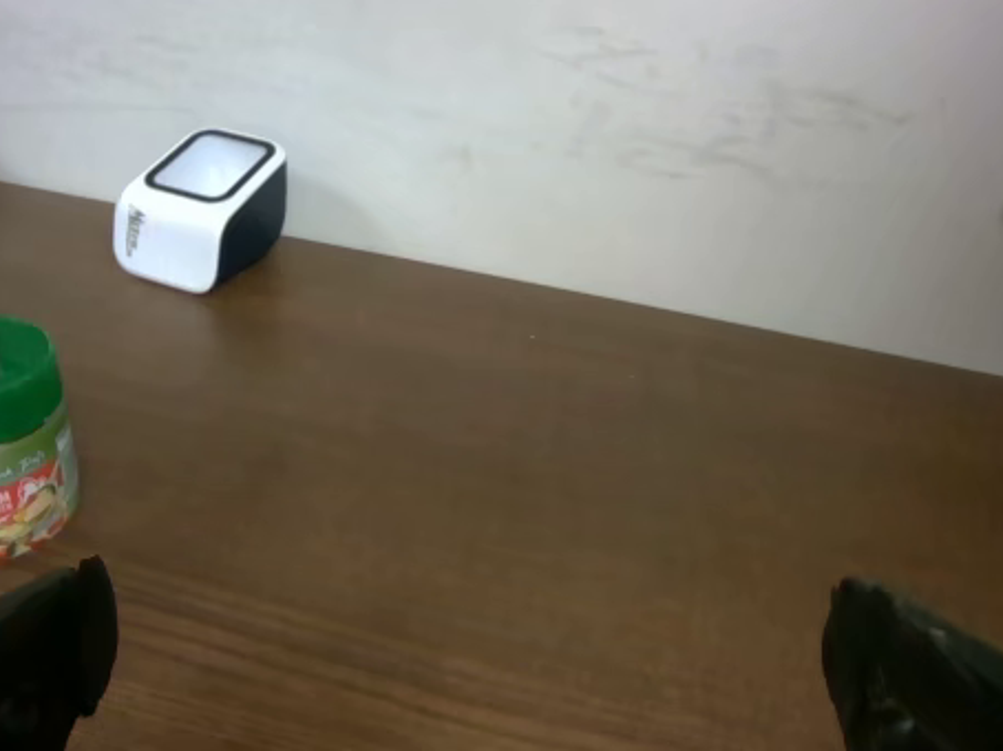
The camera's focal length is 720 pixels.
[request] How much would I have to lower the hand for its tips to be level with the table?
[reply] Roughly 17.2 cm
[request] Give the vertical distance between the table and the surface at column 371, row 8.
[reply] Roughly 19.9 cm
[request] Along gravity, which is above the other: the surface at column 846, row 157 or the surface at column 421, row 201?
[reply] The surface at column 846, row 157
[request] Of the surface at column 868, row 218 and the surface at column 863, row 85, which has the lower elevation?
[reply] The surface at column 868, row 218
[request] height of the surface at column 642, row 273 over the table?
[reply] Roughly 2.9 cm
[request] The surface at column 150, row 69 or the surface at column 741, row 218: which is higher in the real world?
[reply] The surface at column 150, row 69
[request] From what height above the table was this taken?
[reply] Roughly 24.9 cm
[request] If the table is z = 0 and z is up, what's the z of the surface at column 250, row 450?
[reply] Roughly 0.0 cm
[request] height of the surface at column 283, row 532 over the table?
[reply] Roughly 0.0 cm
